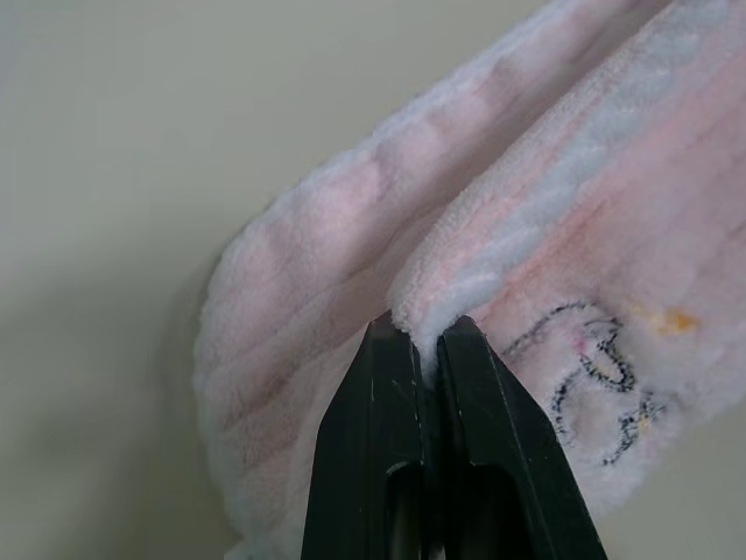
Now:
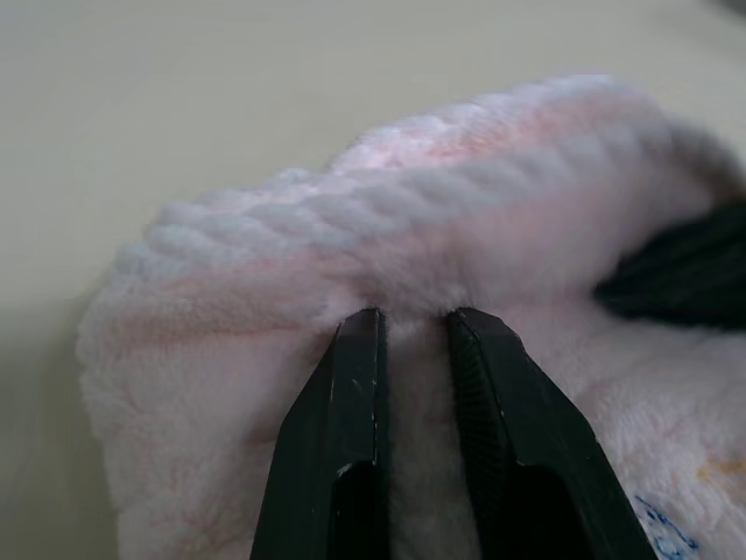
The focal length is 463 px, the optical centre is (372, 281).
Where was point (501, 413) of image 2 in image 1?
on the gripper
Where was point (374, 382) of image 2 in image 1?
on the gripper
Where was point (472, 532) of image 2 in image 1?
on the gripper
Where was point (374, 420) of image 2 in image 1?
on the gripper
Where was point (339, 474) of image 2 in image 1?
on the gripper
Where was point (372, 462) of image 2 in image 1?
on the gripper
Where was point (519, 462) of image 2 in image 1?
on the gripper
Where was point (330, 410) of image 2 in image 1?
on the gripper
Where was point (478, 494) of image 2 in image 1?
on the gripper
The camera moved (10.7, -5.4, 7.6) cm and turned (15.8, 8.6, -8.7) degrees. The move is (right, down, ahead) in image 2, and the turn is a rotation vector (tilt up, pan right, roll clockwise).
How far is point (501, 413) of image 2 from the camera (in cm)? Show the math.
Same point in image 1: it moves with the camera, so can't triangulate
Depth ~ 6.4 cm
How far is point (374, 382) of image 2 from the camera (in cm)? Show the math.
Same point in image 1: it moves with the camera, so can't triangulate
Depth ~ 6.8 cm
